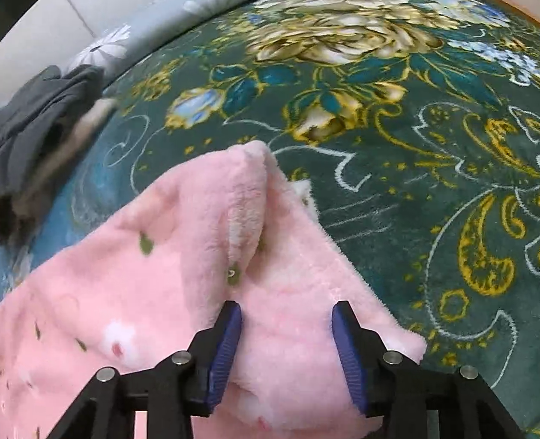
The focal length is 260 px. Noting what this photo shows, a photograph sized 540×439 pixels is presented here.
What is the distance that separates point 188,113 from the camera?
263mm

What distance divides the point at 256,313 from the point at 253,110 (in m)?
0.181

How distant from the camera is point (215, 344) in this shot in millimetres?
81

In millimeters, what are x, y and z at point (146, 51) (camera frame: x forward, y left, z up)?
(436, 265, 360)

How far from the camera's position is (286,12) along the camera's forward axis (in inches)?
13.64

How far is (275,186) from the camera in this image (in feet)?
0.462

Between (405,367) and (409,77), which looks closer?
(405,367)

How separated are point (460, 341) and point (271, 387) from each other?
10.1 cm

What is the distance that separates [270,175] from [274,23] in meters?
0.342

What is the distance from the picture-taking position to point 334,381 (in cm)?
8.9

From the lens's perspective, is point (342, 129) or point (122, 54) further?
point (122, 54)

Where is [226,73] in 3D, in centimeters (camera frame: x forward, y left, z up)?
(28.2, 5.4, 17.7)

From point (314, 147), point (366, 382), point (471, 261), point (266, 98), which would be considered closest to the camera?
point (366, 382)

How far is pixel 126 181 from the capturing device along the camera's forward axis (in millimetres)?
249

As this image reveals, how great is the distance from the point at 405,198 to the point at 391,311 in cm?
6.9

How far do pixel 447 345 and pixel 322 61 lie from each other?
0.890 feet

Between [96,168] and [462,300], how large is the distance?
0.395m

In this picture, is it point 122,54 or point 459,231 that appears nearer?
point 459,231

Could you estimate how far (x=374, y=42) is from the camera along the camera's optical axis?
0.784 feet

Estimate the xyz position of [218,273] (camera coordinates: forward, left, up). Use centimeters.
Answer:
(11.8, 2.4, -2.4)

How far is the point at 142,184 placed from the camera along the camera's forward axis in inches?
9.25

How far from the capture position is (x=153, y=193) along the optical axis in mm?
160

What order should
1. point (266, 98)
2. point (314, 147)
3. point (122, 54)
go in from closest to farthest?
point (314, 147) < point (266, 98) < point (122, 54)
